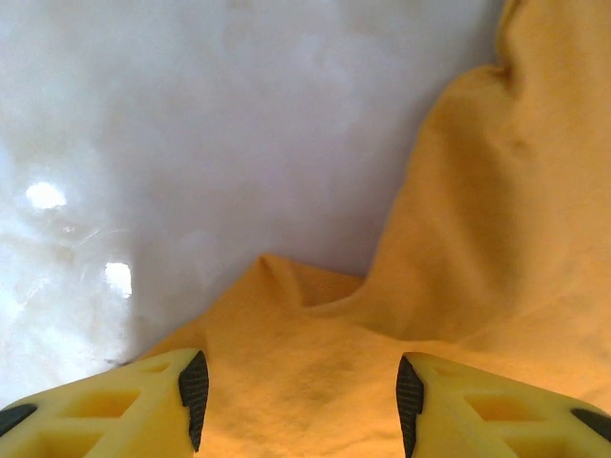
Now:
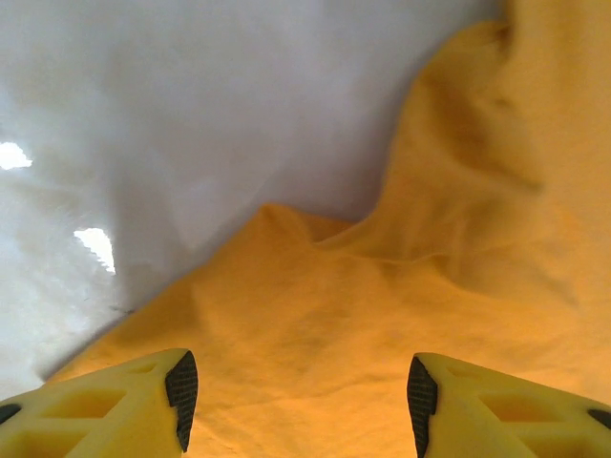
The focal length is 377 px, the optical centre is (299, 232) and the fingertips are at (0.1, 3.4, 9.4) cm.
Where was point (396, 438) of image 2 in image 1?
out of view
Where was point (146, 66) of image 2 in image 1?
[140, 123]
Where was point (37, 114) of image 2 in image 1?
[36, 173]
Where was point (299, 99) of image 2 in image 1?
[292, 150]
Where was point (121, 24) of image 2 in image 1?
[116, 85]
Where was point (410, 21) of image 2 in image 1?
[407, 67]
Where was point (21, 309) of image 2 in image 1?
[16, 363]
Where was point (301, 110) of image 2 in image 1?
[295, 161]
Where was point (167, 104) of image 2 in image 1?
[161, 159]
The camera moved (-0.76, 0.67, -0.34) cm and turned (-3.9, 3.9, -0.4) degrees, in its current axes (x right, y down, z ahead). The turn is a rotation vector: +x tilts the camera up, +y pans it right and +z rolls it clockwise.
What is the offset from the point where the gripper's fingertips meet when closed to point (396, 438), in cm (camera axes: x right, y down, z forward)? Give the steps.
In image 1: out of view, so can't triangulate
Depth by eye: about 13.8 cm
Right of the camera = (x - centre x) * depth / focal length = (396 - 299) * 13.8 / 377 = 3.6 cm
Down from the camera = (y - centre y) * depth / focal length = (438 - 232) * 13.8 / 377 = 7.5 cm
Offset = (right, down, depth) - fingertips = (3.6, 7.5, 13.8) - (0.1, 3.4, 9.4) = (3.5, 4.1, 4.4) cm
Between the fingers? no
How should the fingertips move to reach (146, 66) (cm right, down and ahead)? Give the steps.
In image 1: (140, 123)
Lens distortion: small
Corrected for the turn = (140, 123) rotated by (3.9, -3.9, 0.4) degrees = (106, 89)
Parallax in x = 106 - 146 = -40 px
Pixels from centre = 106 - 299 = -193 px
Depth = (focal length * move right - pixels from centre * move ahead) / parallax = (377 * (-0.76) - (-193) * (-0.34)) / (-40) = (-286.52 - 65.62) / (-40) = -352.14 / (-40) = 8.8 cm
Right of the camera = (x - centre x) * depth / focal length = (146 - 299) * 8.8 / 377 = -3.6 cm
Down from the camera = (y - centre y) * depth / focal length = (66 - 232) * 8.8 / 377 = -3.9 cm
Offset = (right, down, depth) - fingertips = (-3.6, -3.9, 8.8) - (0.1, 3.4, 9.4) = (-3.7, -7.3, -0.6) cm
Between the fingers? no
